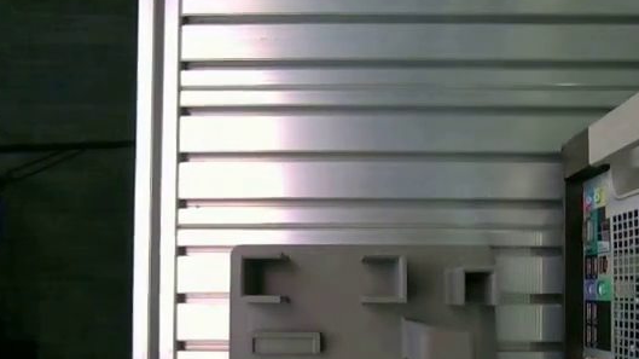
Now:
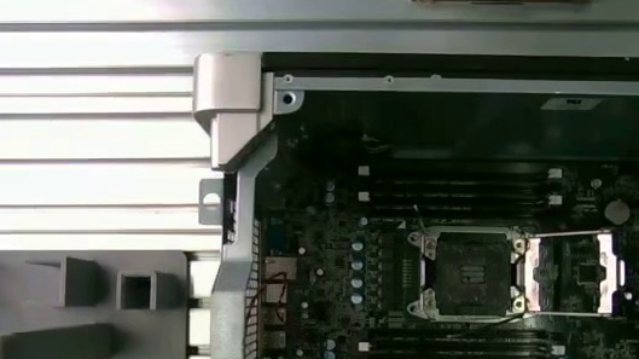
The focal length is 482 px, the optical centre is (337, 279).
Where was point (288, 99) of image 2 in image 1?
out of view
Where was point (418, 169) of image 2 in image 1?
out of view
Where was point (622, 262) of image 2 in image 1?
out of view
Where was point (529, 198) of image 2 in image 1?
out of view
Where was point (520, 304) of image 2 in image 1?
out of view
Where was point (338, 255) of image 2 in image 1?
out of view
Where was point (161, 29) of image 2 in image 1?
[457, 24]
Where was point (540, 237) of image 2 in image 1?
out of view
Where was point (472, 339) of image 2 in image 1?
out of view
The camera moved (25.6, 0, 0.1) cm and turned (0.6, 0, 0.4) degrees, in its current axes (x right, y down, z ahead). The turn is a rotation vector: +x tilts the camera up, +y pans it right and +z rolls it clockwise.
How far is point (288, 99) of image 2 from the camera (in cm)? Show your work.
Same point in image 1: out of view, so can't triangulate
Depth by eye ≈ 23.9 cm
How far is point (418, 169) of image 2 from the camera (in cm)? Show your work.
Same point in image 1: out of view, so can't triangulate
Depth by eye ≈ 38.1 cm
